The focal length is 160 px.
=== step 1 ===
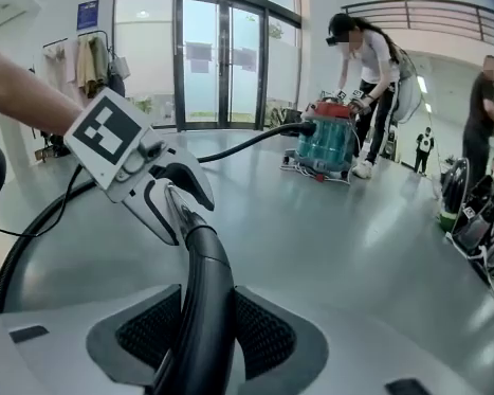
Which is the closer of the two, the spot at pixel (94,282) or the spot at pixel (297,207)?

spot at pixel (94,282)

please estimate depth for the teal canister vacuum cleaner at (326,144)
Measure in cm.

89.3

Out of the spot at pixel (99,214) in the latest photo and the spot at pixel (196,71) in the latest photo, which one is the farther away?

spot at pixel (196,71) in the latest photo

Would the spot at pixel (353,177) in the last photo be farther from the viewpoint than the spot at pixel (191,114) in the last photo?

no

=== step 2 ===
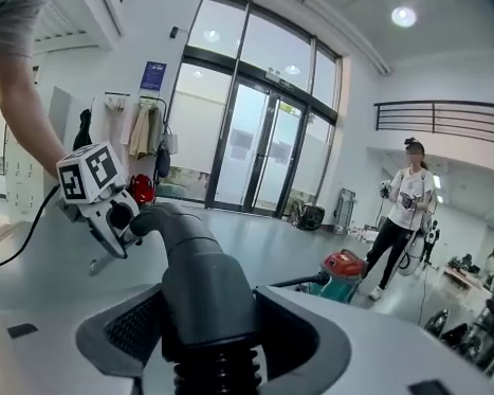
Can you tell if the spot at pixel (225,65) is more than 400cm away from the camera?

no

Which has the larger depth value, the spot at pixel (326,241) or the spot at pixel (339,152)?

spot at pixel (339,152)

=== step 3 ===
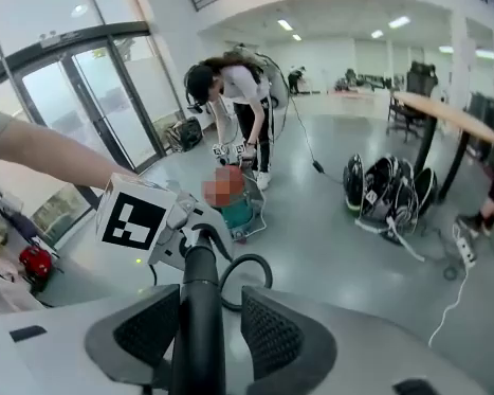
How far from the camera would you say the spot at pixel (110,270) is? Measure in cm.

99.7

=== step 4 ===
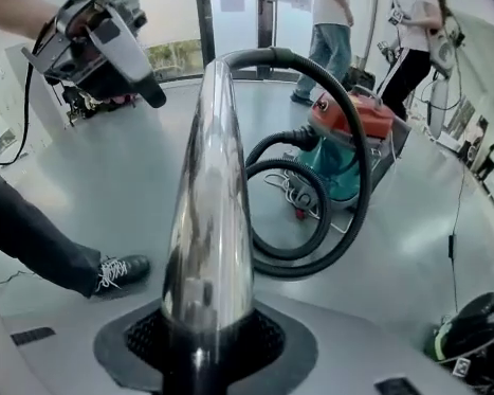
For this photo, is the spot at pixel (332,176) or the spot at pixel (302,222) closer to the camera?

spot at pixel (332,176)

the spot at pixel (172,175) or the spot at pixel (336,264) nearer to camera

spot at pixel (336,264)

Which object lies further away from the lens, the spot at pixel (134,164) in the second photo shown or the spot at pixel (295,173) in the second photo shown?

spot at pixel (295,173) in the second photo shown

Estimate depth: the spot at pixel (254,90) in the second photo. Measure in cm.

276.3

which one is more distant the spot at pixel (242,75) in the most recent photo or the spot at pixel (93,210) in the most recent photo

spot at pixel (242,75) in the most recent photo

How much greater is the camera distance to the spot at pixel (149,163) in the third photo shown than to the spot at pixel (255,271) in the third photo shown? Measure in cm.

174.1

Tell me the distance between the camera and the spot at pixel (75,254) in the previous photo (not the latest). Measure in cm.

115.5

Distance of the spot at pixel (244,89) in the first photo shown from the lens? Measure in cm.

276.8

